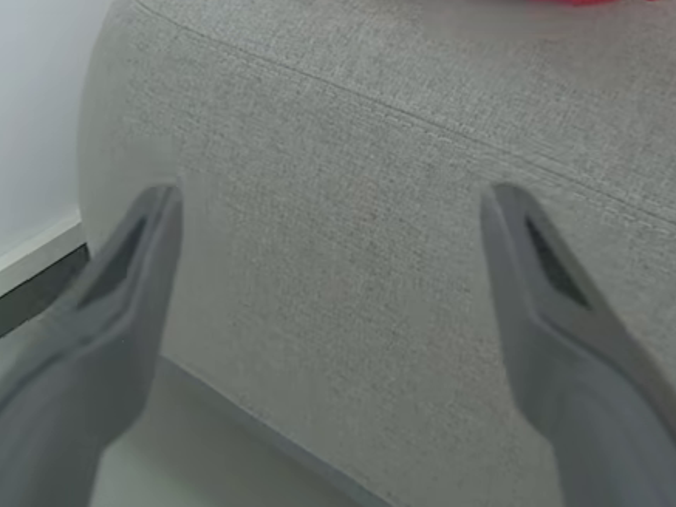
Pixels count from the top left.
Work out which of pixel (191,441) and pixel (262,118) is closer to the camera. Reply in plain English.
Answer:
That would be pixel (262,118).
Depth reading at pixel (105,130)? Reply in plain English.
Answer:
It's about 411 millimetres away.
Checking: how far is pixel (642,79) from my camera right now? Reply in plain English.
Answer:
319 millimetres.
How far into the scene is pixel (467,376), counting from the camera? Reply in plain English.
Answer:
I'd estimate 339 millimetres.
